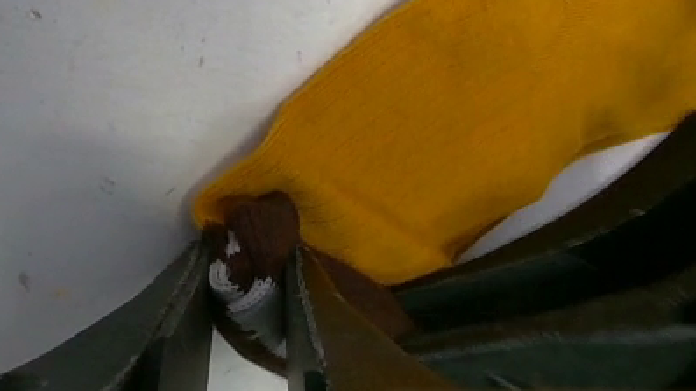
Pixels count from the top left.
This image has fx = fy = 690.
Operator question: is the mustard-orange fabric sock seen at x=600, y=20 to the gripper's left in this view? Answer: No
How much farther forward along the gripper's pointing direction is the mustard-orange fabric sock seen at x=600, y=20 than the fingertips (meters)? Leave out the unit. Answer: 0.092
